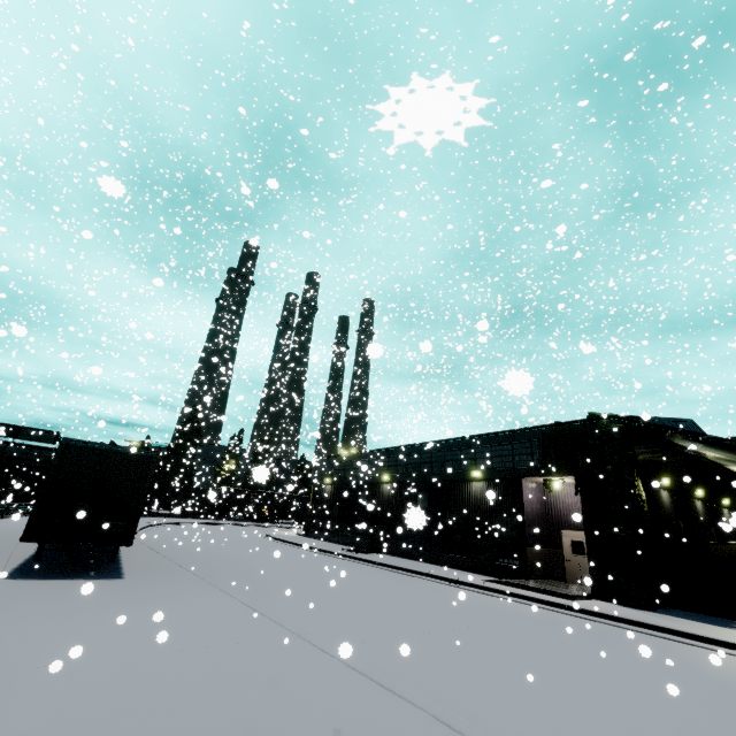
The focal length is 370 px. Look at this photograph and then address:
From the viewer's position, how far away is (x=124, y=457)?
38.3 ft

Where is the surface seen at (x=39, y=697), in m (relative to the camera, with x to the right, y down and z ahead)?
(-3.90, 3.91, 4.37)

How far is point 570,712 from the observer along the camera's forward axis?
595 centimetres

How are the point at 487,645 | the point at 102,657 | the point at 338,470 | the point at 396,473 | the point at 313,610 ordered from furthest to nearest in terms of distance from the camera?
the point at 338,470, the point at 396,473, the point at 313,610, the point at 487,645, the point at 102,657

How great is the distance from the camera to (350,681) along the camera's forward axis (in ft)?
18.4

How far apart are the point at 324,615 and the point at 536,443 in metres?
14.9

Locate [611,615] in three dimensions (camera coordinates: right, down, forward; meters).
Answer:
(8.50, 8.67, 12.87)

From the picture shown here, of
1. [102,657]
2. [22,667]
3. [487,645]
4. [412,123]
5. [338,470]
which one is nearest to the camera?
[412,123]

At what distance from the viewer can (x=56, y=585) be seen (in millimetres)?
9453

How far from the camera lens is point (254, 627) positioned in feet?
25.3

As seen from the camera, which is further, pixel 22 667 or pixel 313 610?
pixel 313 610

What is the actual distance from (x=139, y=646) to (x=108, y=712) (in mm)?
2228

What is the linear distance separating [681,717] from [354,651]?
5.74 m

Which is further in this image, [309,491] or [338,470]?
[309,491]

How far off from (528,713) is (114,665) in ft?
20.7

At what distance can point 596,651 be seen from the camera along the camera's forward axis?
9406 millimetres

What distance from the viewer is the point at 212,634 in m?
7.06

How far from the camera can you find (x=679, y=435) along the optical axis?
51.6 ft

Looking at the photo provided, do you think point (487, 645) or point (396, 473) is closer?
point (487, 645)

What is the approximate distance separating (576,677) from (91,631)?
935 cm

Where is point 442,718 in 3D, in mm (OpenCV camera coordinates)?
(957, 4520, 4750)

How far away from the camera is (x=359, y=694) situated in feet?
17.2

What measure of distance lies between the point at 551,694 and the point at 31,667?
8224mm
